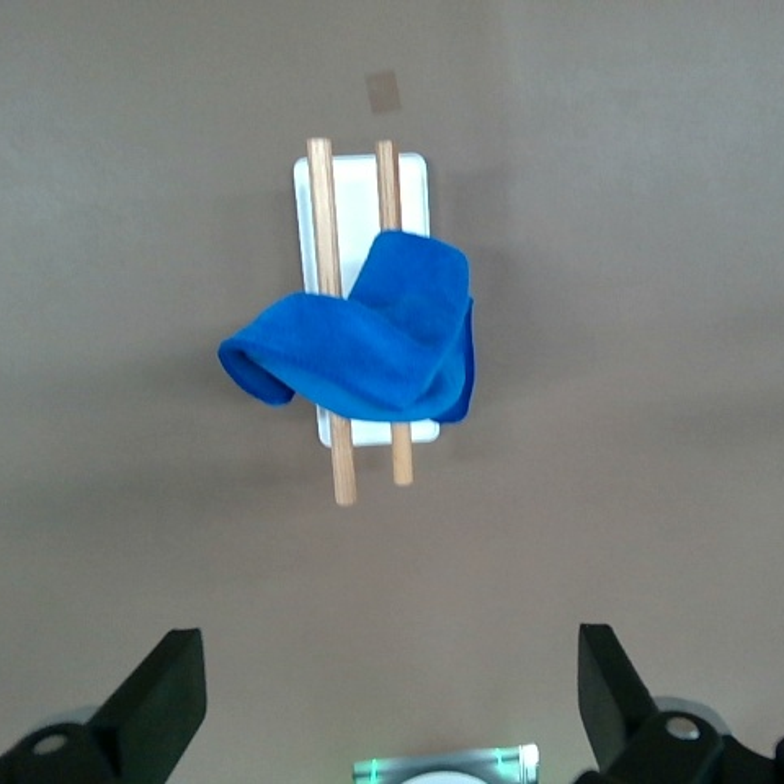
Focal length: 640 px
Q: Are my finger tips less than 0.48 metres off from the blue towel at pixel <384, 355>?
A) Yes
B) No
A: A
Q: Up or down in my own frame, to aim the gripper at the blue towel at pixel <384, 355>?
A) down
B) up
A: B
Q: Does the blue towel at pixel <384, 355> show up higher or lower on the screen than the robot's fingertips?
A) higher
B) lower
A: A
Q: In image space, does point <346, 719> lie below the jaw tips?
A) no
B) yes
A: B
